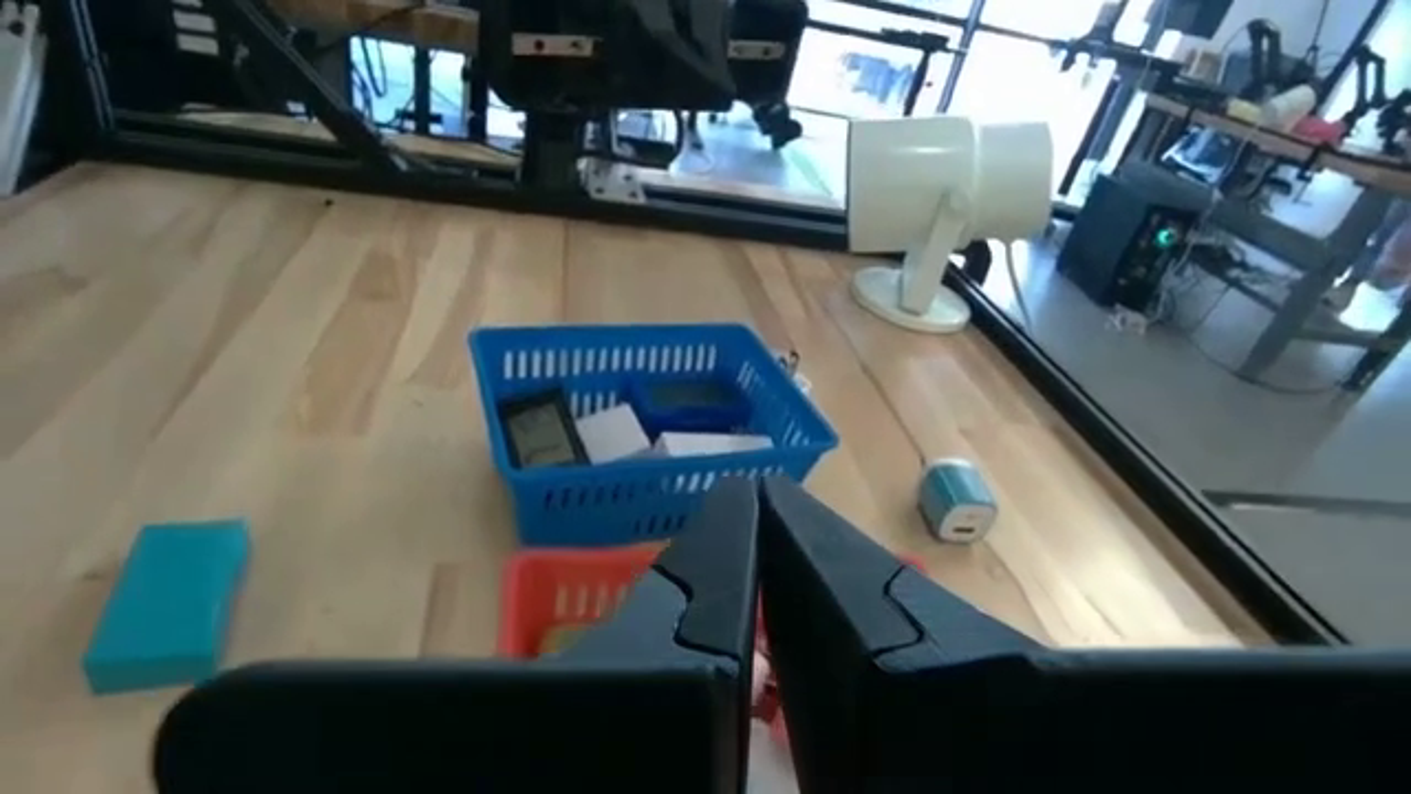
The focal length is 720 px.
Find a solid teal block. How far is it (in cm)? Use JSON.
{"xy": [159, 636], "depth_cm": 23.6}
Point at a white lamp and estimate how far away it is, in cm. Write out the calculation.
Location: (949, 173)
Opposite edges: (950, 117), (950, 331)
Span in pixels = 331 − 117 = 214 px
Physical span ≈ 16.6 cm
Distance from the camera = focal length × physical span / span in pixels = 720 × 16.6 / 214 = 55.9 cm
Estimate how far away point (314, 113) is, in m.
0.574
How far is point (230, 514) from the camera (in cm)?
29.9
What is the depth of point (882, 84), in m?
4.117
